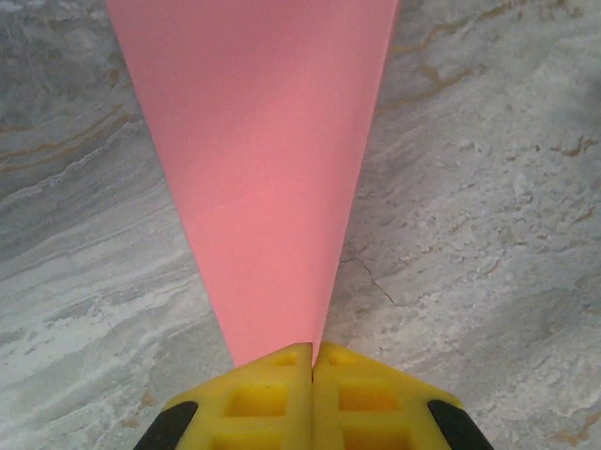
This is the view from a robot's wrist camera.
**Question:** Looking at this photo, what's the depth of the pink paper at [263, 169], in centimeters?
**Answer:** 11.0 cm

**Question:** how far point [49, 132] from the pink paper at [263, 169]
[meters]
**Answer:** 0.063 m

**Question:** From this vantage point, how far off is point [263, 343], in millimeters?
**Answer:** 106 mm

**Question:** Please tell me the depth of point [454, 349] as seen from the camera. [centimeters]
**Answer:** 11.0 cm

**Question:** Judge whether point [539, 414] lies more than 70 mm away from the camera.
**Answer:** Yes

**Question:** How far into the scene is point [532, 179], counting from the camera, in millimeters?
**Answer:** 115 mm

